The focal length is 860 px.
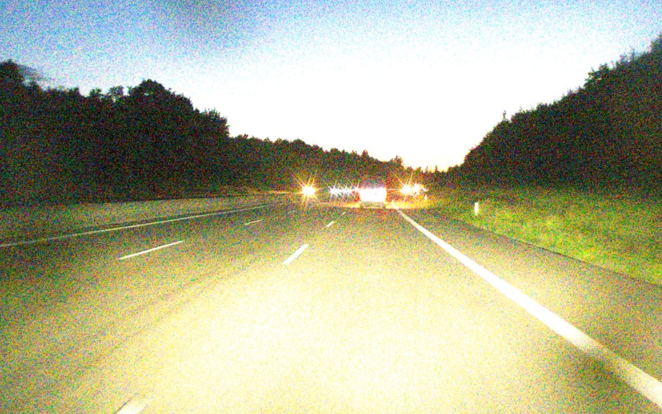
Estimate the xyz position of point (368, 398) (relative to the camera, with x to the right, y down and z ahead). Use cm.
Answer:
(28, 134, 629)

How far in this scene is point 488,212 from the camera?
137 feet

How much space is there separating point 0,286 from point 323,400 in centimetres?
828

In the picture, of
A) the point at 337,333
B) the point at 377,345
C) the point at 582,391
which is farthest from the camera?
the point at 337,333

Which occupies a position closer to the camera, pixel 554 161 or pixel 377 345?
pixel 377 345

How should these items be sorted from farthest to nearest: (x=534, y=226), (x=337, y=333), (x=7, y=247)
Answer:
(x=534, y=226) > (x=7, y=247) > (x=337, y=333)

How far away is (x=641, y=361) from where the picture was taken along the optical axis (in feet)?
25.3

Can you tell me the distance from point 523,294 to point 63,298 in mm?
6525

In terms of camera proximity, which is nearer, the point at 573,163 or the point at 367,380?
the point at 367,380

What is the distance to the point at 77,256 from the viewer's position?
1844cm

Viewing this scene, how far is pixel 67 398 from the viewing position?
247 inches

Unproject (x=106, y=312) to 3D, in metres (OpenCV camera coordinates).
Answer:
(-2.69, 1.21, 10.53)

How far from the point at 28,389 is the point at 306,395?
2061 millimetres

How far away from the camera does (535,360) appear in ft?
25.3

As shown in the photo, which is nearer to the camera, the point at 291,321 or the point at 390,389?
the point at 390,389

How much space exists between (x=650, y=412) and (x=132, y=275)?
34.7 ft

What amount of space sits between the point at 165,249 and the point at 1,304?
9848 millimetres

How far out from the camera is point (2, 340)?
27.8 ft

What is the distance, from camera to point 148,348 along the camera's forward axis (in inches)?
321

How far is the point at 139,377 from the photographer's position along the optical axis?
6930 millimetres

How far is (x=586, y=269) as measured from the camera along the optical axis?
16.9 m

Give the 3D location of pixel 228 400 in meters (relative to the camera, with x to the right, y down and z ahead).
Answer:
(-0.73, 1.31, 6.19)

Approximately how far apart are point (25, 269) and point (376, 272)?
245 inches
